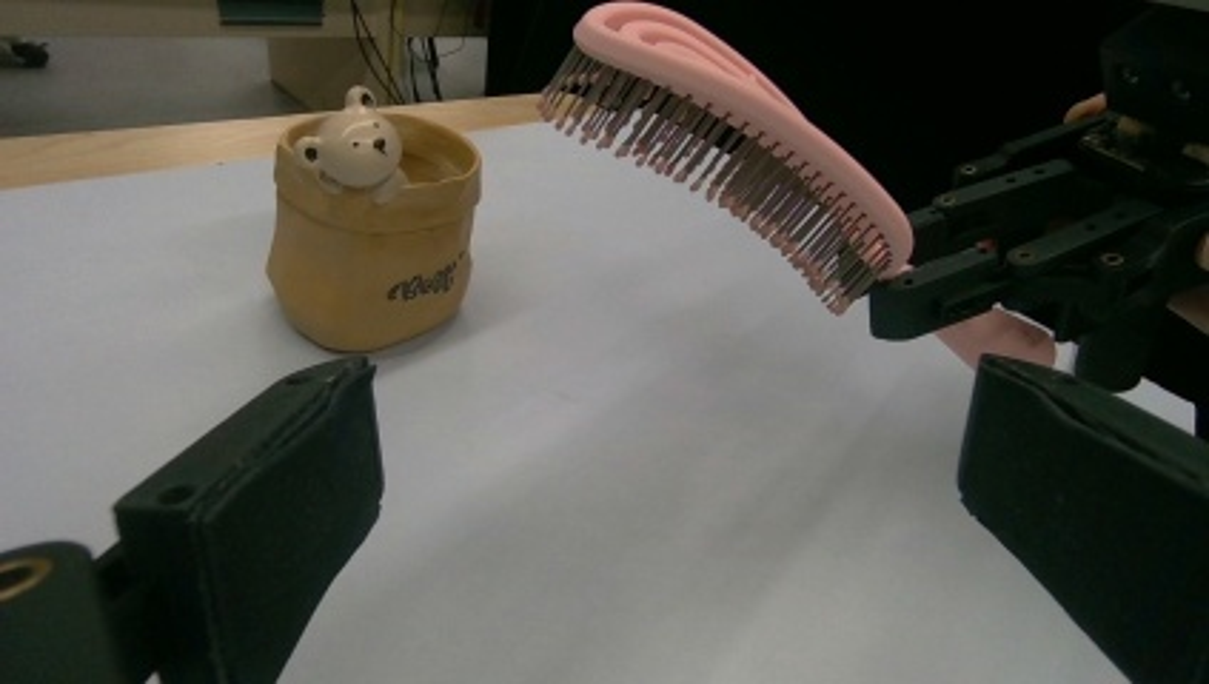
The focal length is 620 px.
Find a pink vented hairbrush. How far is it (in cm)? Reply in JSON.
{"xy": [657, 92], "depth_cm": 14.8}
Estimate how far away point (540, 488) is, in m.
0.234
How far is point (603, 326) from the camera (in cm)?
32.3
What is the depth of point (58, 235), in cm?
27.3
